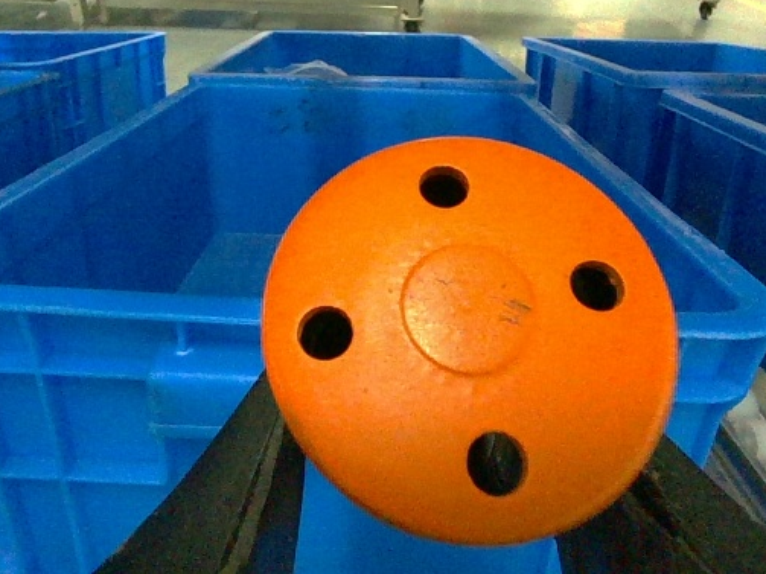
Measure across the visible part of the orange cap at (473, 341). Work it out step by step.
Real size ~ 4.4 cm
Edge pixels: (264, 341), (675, 341)
Size in the image = 675 - 264 = 411 px
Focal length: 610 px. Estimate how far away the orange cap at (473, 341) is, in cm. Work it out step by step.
Depth = focal length * real size / size in the image = 610 * 4.4 / 411 = 6.5 cm
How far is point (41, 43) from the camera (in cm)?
102.5
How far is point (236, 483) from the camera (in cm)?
6.6
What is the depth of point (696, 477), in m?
0.07
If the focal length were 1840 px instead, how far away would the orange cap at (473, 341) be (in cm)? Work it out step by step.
Depth = focal length * real size / size in the image = 1840 * 4.4 / 411 = 19.7 cm
